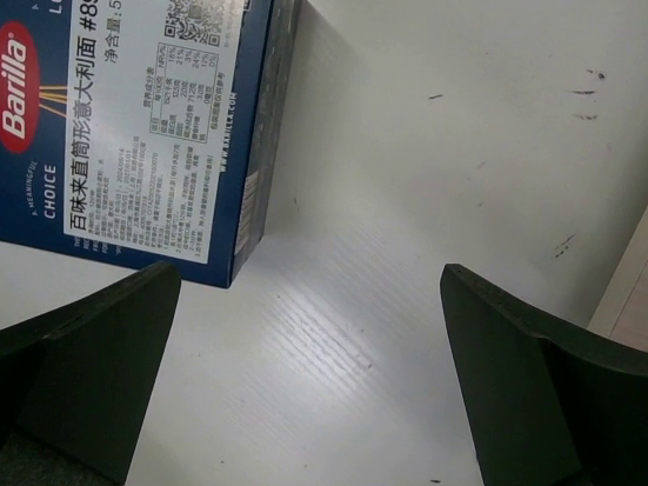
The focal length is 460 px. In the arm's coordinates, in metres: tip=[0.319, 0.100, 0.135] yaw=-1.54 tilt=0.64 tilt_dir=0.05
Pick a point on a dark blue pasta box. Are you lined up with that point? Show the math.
Dark blue pasta box: pixel (115, 64)
Spot straight below the gripper: (321, 196)
Offset right in the picture ≈ -0.078 m
Offset up in the picture ≈ 0.069 m
Picture right, in the arm's axes = (cos(yaw), sin(yaw)) = (cos(-1.54), sin(-1.54)) = (0.031, -1.000)
Picture up, in the arm's axes = (-sin(yaw), cos(yaw)) = (1.000, 0.031)
Move = offset right · picture right + offset up · picture up = -0.078 · (0.031, -1.000) + 0.069 · (1.000, 0.031) = (0.067, 0.080) m
Target = tip + move = (0.319, 0.100) + (0.067, 0.080) = (0.386, 0.180) m
Distance to move = √(0.067² + 0.080²) = 0.104 m
Lined up (within 0.02 m)? 0.104 ≥ 0.02, so no
